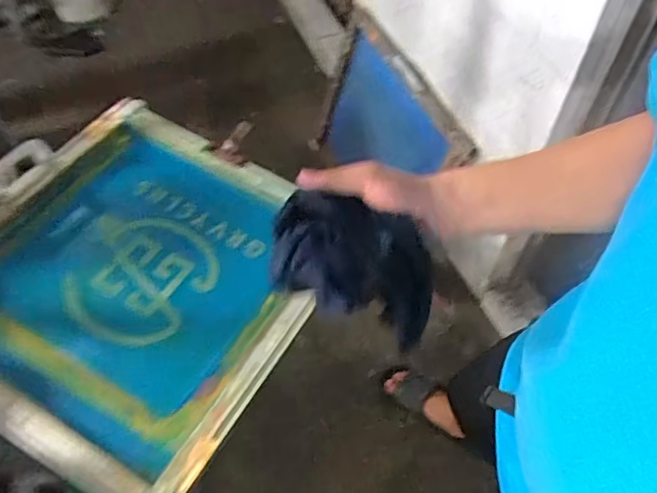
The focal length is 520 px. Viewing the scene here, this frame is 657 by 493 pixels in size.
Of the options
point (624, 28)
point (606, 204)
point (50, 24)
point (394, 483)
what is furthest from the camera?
point (50, 24)

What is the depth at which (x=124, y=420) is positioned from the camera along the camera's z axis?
721 millimetres

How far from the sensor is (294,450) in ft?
4.512

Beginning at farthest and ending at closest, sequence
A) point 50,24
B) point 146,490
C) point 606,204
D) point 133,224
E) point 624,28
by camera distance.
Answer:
point 50,24, point 133,224, point 624,28, point 146,490, point 606,204

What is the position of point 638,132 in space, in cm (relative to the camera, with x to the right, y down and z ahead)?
(26.6, -9.8, 43.8)

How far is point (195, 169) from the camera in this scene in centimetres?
96.0

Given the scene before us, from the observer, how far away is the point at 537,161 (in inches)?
18.20

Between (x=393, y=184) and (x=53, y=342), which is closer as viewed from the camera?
(x=393, y=184)

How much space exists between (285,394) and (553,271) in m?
0.802

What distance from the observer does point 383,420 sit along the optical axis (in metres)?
1.421

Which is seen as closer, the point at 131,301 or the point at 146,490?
the point at 146,490

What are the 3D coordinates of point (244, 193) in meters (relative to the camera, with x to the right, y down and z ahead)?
(-0.148, -0.094, 0.946)

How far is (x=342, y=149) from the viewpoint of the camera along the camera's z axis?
5.506ft

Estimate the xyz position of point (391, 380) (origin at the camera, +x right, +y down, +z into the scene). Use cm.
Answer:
(17.2, 36.2, 138.3)

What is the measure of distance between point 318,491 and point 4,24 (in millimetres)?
2299

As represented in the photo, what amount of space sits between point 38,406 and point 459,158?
986 millimetres

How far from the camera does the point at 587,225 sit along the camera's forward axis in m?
0.467

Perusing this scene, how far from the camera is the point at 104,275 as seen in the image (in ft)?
2.782

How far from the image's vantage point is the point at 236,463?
1334mm

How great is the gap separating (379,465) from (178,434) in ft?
2.754

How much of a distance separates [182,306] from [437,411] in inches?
30.65

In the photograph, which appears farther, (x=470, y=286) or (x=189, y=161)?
(x=470, y=286)

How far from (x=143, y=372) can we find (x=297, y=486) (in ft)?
2.488
